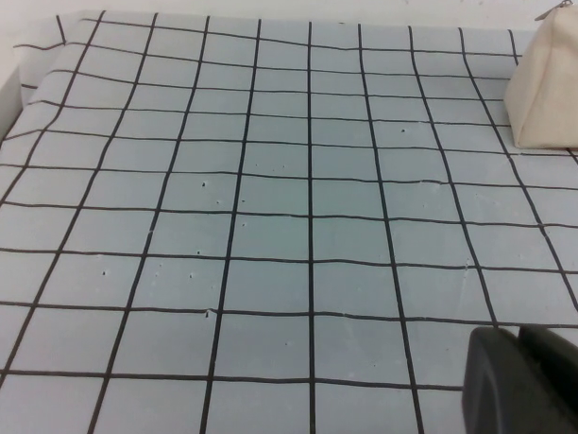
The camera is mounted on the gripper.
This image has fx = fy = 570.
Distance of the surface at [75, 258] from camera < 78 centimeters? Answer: yep
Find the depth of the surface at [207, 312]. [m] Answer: About 0.307 meters.
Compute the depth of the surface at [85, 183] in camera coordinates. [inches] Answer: 15.2 inches.
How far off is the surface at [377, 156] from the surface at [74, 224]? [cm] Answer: Looks like 21.5 centimeters.
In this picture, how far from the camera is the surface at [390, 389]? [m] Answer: About 0.276 meters.
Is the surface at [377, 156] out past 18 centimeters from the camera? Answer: yep
